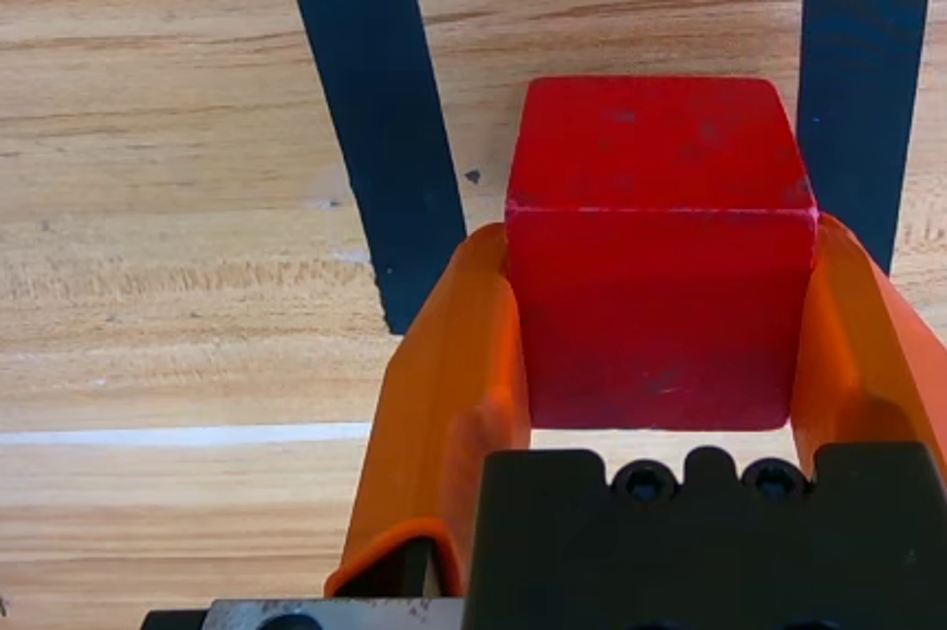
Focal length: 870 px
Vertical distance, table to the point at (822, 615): 3.9 inches
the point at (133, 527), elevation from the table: 0.0 inches
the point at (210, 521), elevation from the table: 0.0 inches
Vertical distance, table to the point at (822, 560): 3.7 inches
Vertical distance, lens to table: 5.3 inches
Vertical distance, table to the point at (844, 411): 2.6 inches
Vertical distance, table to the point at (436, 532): 3.3 inches
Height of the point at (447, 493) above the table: 3.1 inches
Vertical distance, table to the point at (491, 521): 3.5 inches
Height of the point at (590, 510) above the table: 3.5 inches
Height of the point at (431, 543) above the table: 3.3 inches
